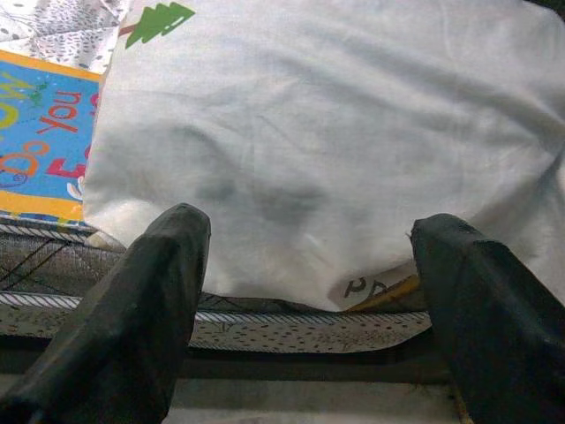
Where along the depth axis is the point at <257, 215>, counting from the camera? Measure in cm. Round it. Digits only. 21
How far is the point at <314, 82> from where the picture was taken? Measure in cm. Round it. Digits only. 19
distance camera the point at <358, 214>
Measure in cm. Round it. Digits only. 20
Which one is more distant from the lens: the point at <466, 306> or the point at <274, 48>? point at <274, 48>
From this vantage point, how far off is the point at <225, 257>? Measure in cm. Round it. Digits only. 23
how far apart the point at <466, 306> and the point at <225, 257>
Measure in cm. Round it. Digits only. 17
Can you tell how far the point at <396, 143> is from the camera? Measure in cm. Round it. Digits only. 19
